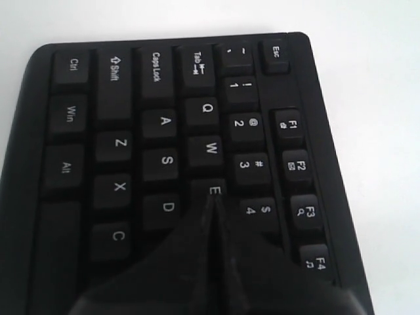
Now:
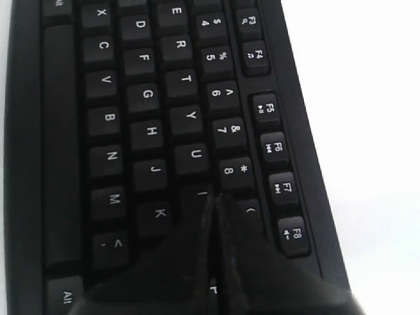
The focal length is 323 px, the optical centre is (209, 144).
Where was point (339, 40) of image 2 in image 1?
[406, 220]
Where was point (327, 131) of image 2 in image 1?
out of view
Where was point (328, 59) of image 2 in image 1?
[394, 246]
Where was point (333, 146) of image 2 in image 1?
out of view
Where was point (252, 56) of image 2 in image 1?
[312, 265]
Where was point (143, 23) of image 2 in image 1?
[172, 205]
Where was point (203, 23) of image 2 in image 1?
[248, 210]
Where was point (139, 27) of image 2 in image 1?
[166, 210]
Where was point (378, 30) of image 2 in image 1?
out of view
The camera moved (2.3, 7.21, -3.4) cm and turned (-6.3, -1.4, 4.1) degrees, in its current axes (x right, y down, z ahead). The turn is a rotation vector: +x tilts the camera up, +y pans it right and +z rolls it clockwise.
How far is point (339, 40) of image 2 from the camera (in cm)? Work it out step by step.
In image 1: (406, 220)
Lens distortion: small
Without the rotation = (406, 220) rotated by (6.3, 1.4, -4.1) degrees = (417, 170)
Shift in y = 170 − 40 = 130 px
Pixels from centre = 170 − 144 = 26 px
Depth = (focal length × move down − pixels from centre × move ahead) / shift = (323 × 7.21 − 26 × (-3.4)) / 130 = (2328.83 − (-88.4)) / 130 = 2417.23 / 130 = 18.6 cm
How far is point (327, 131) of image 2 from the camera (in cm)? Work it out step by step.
In image 1: out of view, so can't triangulate
Depth by eye ≈ 17.3 cm
